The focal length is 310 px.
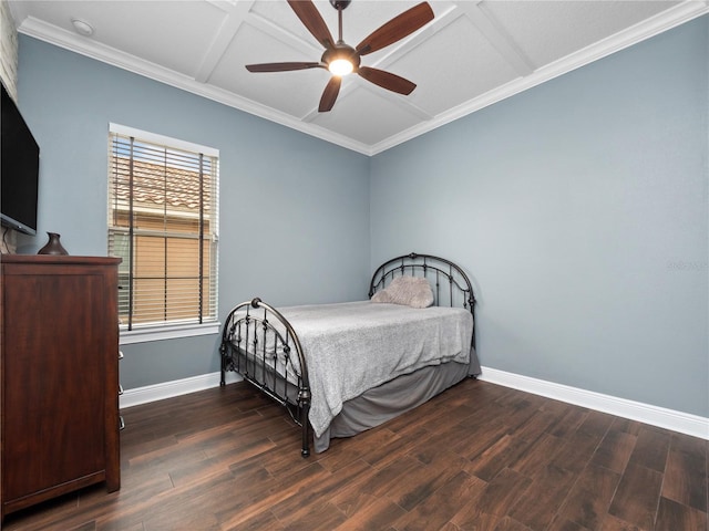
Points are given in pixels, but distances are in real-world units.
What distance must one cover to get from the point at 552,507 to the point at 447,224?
2624mm

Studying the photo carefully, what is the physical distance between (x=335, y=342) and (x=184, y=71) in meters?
2.68

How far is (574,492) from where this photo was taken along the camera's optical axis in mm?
1522

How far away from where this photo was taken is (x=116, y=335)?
153 centimetres

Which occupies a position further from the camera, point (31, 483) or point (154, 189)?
point (154, 189)

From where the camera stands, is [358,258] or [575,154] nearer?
[575,154]

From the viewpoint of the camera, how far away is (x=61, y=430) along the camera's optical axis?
1392 mm

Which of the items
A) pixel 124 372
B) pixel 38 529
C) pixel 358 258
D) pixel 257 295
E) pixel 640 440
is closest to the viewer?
pixel 38 529

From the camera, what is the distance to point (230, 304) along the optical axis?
3.04m

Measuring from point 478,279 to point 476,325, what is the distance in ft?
1.59

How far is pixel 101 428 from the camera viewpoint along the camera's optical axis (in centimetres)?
149

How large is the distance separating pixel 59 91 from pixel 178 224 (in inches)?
47.5

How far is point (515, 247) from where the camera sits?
9.63 ft

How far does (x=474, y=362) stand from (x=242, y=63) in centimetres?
347

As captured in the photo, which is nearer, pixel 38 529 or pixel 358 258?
pixel 38 529

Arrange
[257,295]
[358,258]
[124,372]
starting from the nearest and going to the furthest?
[124,372], [257,295], [358,258]

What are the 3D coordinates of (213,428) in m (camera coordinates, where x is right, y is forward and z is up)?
(-0.98, 2.13, -1.13)

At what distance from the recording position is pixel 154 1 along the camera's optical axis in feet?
6.57

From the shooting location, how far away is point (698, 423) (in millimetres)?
2021

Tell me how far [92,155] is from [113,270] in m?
1.48

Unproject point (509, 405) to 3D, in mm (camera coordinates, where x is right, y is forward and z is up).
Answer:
(1261, 2512, -1143)

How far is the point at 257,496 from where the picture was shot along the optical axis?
1.50 m

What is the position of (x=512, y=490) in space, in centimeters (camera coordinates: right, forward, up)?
(79, 154, -112)
